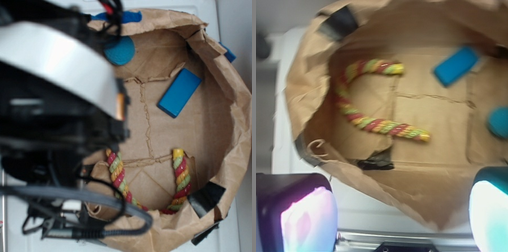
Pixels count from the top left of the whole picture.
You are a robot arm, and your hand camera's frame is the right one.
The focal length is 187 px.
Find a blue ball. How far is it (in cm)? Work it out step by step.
Pixel: (505, 123)
Opposite edges: (504, 107), (504, 138)
Size in pixels = 138 - 107 = 31 px
Actual size ~ 4.0 cm
Distance from the camera = focal length * actual size / size in pixels = 187 * 4.0 / 31 = 24.1 cm
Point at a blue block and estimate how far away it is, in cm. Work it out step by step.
Pixel: (456, 65)
Opposite edges: (437, 80), (475, 51)
Size in pixels = sqrt((475 - 437)**2 + (80 - 51)**2) = 48 px
Actual size ~ 6.5 cm
Distance from the camera = focal length * actual size / size in pixels = 187 * 6.5 / 48 = 25.3 cm
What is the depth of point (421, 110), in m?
0.250
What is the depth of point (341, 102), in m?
0.246
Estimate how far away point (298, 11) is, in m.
0.238
